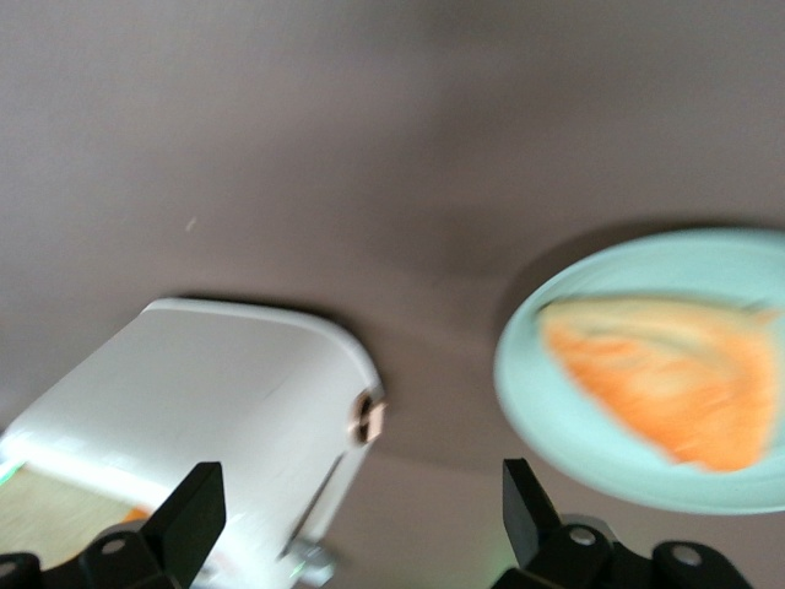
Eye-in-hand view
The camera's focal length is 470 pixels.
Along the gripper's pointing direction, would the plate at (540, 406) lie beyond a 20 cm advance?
Nope
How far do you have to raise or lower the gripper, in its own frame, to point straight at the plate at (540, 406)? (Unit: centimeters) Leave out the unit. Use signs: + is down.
4.3
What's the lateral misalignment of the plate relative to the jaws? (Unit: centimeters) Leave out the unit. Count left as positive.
-10.5
